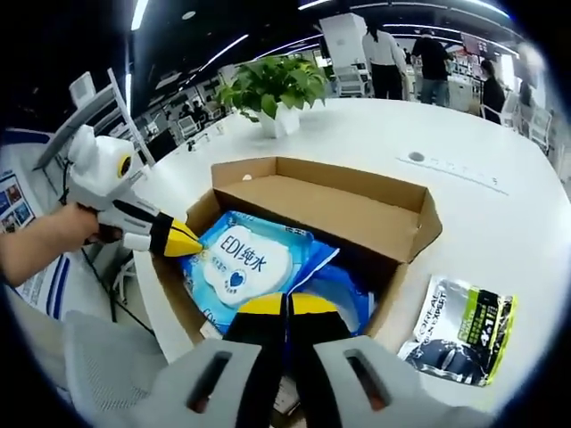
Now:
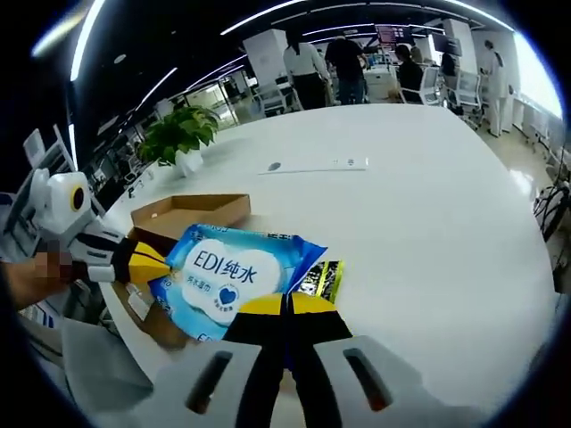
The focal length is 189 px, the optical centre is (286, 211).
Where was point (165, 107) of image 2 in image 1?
[230, 73]
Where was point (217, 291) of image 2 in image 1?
moved
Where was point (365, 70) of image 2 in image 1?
[449, 77]
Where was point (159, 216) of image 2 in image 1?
[253, 179]
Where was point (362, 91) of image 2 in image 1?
[443, 97]
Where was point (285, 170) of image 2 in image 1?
[432, 166]
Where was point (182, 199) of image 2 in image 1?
[296, 164]
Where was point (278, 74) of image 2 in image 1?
[354, 60]
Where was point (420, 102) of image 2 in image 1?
[498, 125]
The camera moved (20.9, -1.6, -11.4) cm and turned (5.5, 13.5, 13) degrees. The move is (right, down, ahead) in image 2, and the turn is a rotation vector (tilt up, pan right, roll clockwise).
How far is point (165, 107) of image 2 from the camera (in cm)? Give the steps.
In image 1: (230, 73)
Lens distortion: too large to triangulate
Depth by eye ≈ 470.8 cm
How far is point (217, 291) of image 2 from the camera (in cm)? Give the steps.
In image 1: it moved, so can't triangulate
Depth by eye ≈ 14.2 cm
